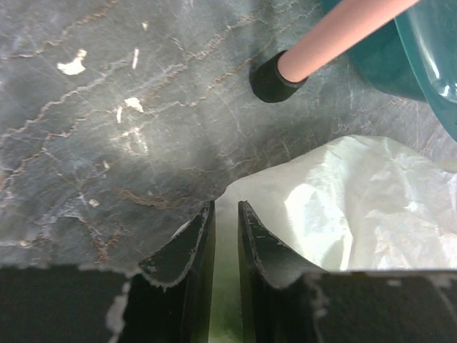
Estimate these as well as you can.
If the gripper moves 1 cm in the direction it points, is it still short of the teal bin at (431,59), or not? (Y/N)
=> Y
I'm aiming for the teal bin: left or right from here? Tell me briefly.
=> Right, that's it.
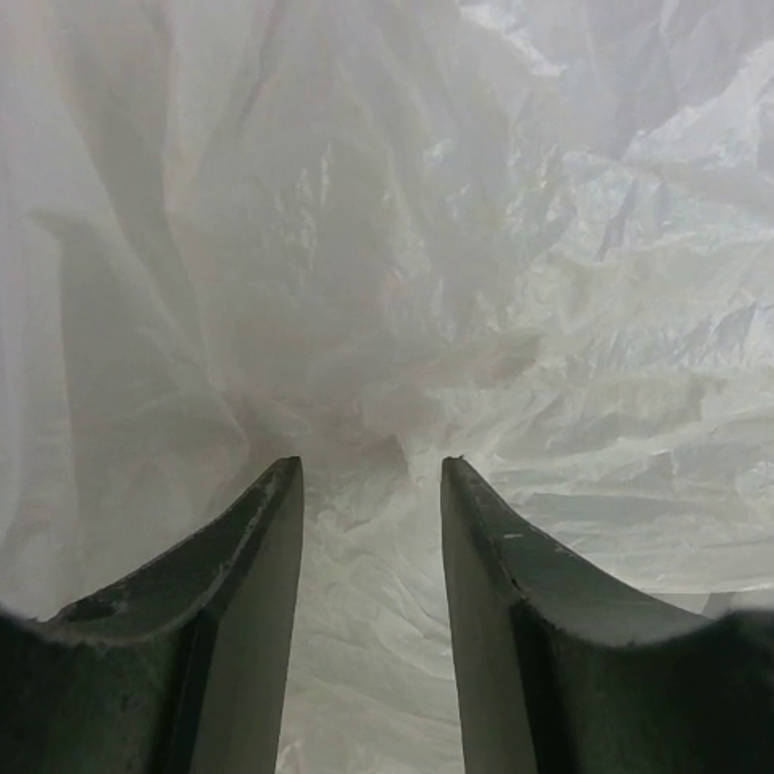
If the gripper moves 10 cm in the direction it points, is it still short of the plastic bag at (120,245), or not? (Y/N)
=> N
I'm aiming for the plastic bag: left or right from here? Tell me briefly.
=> Left, that's it.
